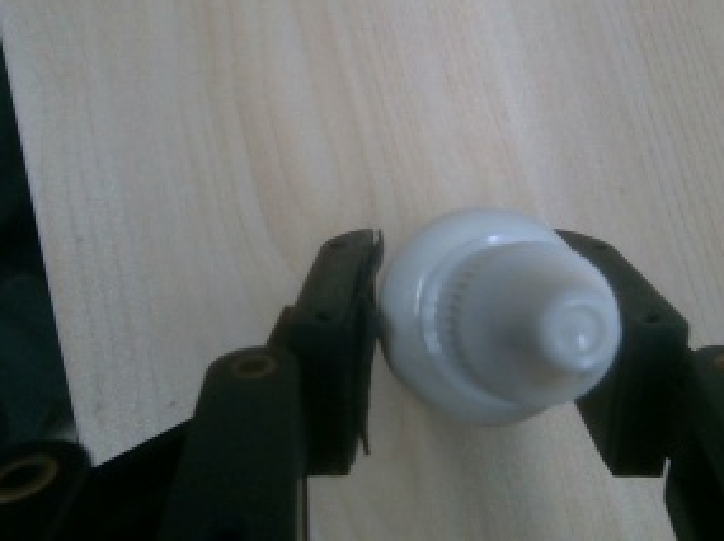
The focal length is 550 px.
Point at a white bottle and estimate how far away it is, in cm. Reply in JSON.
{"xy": [499, 306], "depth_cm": 7.2}
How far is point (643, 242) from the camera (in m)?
0.130
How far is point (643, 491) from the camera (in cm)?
12.4
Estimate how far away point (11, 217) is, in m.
0.170
